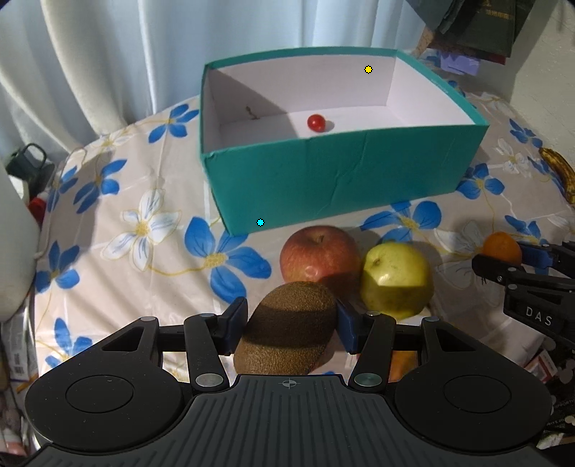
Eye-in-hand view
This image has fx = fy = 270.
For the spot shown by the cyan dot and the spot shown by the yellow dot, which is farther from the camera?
the spot shown by the yellow dot
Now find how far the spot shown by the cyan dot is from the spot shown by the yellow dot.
about 11.4 inches
